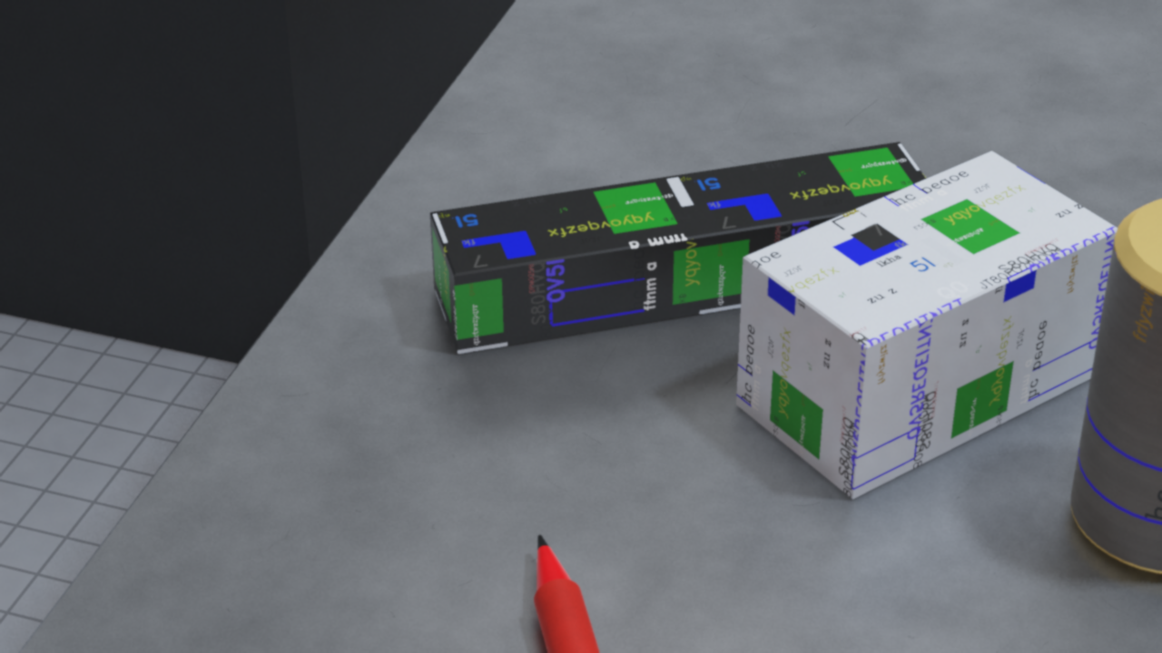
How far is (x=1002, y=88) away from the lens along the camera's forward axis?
1033 mm

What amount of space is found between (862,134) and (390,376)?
0.891 ft

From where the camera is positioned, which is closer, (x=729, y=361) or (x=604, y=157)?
(x=729, y=361)

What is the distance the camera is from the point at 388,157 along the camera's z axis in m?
1.963

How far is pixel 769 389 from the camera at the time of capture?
32.16 inches

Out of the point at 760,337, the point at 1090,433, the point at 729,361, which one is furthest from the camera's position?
the point at 729,361

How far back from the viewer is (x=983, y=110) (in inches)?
40.05

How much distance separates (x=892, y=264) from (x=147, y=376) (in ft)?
4.055

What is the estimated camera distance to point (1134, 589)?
2.488ft

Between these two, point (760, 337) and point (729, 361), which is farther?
point (729, 361)

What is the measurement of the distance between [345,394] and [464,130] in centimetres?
20.0

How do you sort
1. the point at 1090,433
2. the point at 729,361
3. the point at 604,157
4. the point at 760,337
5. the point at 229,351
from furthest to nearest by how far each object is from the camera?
1. the point at 229,351
2. the point at 604,157
3. the point at 729,361
4. the point at 760,337
5. the point at 1090,433

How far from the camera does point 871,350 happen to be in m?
0.757

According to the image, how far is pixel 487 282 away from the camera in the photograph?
85.1 centimetres

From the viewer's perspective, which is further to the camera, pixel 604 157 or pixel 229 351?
pixel 229 351

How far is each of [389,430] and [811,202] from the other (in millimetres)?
196

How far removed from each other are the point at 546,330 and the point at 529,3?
0.284 m

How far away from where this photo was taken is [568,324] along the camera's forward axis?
34.40 inches

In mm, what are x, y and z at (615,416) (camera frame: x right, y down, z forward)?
(13, 35, 837)

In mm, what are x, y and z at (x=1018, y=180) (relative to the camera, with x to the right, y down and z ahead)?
(168, -56, 839)

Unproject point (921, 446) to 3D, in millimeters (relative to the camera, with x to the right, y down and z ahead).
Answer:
(126, 44, 806)

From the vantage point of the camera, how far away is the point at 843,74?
1044 millimetres

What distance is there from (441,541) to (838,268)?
174mm
